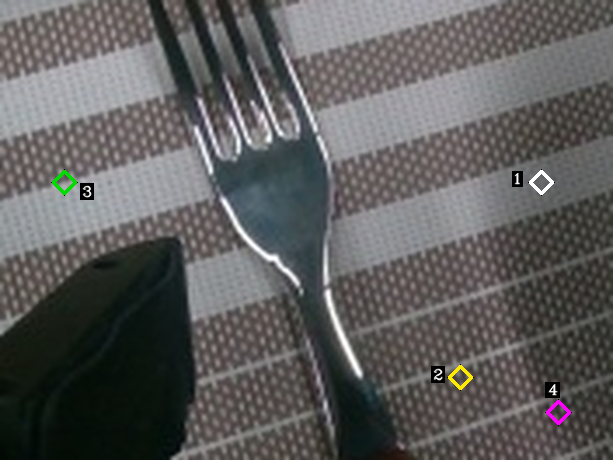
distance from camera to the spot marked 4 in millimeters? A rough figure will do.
154
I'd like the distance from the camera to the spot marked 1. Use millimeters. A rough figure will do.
156
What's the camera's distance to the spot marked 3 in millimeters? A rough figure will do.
158
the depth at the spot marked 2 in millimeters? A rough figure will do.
155
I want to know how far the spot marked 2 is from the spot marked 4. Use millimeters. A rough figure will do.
22
